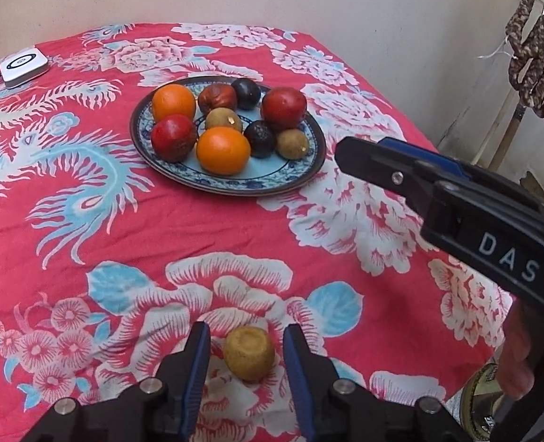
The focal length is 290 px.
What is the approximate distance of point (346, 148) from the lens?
5.30 inches

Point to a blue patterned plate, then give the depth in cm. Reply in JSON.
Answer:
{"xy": [289, 180], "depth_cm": 19.6}

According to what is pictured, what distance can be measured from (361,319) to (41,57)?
42.7cm

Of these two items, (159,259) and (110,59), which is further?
(110,59)

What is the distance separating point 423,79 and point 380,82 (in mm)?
176

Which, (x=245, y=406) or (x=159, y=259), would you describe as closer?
(x=245, y=406)

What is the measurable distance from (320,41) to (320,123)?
1.201ft

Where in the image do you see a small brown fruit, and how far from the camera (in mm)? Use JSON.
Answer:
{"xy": [249, 353], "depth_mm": 113}

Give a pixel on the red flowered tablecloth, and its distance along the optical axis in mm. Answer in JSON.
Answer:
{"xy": [20, 227], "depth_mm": 129}

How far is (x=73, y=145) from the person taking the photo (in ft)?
0.58

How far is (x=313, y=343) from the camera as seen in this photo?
0.14 m

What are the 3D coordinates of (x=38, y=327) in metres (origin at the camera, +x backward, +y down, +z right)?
(-0.103, 0.051, -0.118)

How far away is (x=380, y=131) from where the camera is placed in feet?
0.98

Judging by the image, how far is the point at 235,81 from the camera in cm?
23.0

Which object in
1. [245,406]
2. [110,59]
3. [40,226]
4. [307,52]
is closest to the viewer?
[245,406]

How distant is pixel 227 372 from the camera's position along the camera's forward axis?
122 millimetres

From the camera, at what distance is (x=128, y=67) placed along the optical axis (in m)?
0.26

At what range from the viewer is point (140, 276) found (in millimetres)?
137

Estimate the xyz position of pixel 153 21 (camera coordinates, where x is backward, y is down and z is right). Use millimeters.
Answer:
(-349, -325, -172)

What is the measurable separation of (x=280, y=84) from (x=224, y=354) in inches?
11.26
